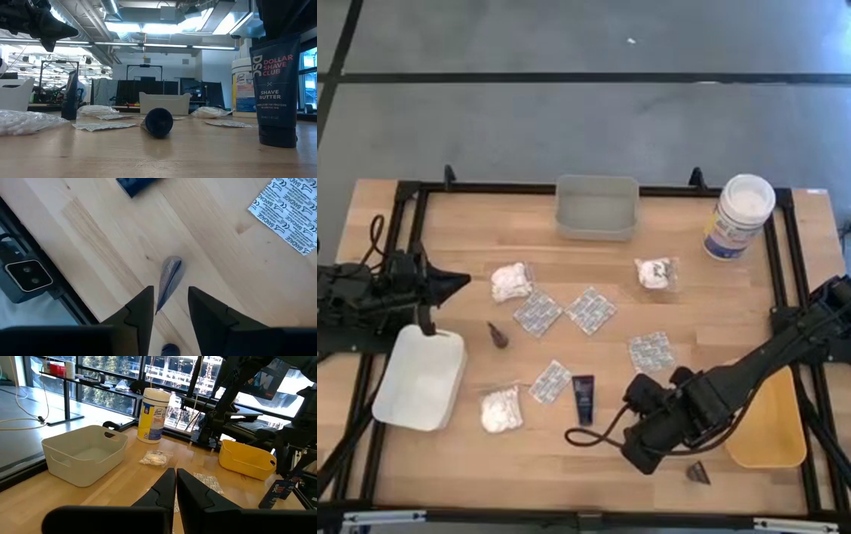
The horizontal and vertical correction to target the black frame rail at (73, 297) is 13.9 cm to the left and 7.5 cm down.
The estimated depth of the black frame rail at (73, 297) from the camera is 24.6 cm.
